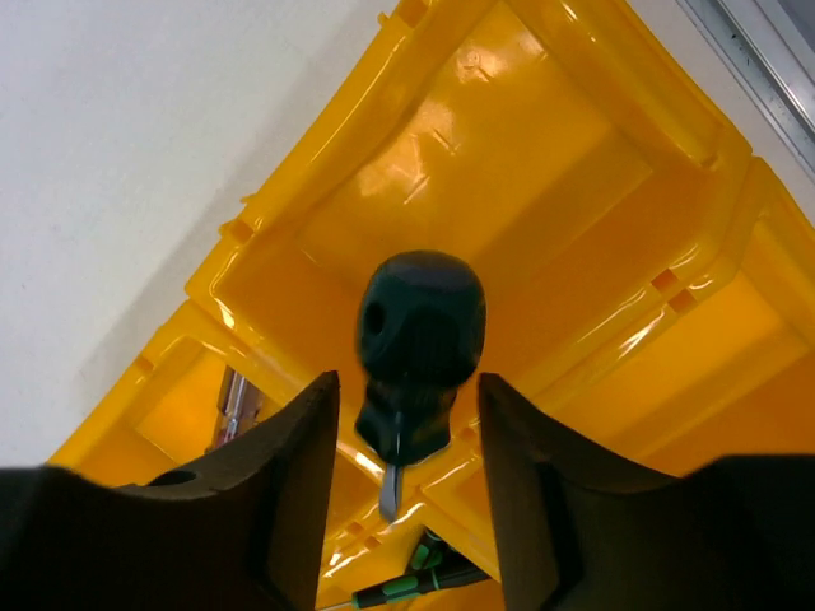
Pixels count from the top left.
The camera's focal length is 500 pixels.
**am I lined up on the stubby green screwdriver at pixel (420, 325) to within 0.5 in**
no

